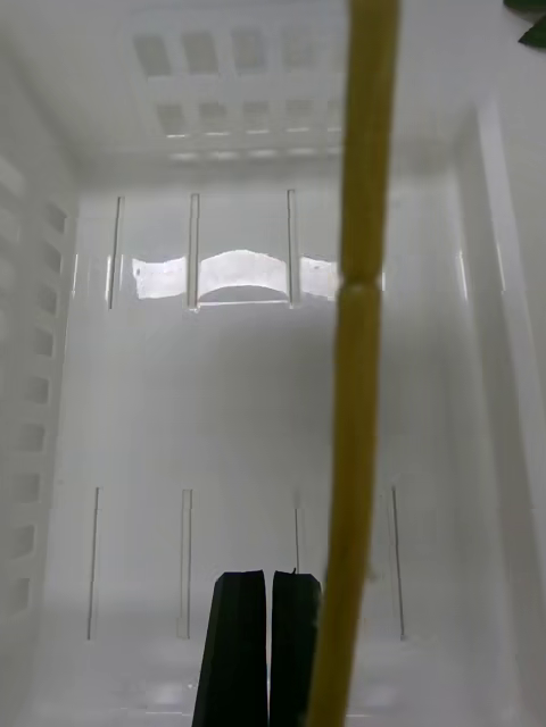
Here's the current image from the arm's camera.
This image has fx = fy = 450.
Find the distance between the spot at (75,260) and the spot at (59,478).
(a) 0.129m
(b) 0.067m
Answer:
a
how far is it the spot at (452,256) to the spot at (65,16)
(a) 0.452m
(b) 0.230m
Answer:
b
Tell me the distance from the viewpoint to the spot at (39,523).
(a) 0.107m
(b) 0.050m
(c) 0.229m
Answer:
c
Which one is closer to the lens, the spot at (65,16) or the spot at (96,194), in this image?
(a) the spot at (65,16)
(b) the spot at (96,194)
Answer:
a
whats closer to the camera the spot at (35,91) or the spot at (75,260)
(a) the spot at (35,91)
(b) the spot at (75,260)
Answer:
a
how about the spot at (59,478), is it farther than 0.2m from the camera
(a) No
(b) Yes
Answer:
b
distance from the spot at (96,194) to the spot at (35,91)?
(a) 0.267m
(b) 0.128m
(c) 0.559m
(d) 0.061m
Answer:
d
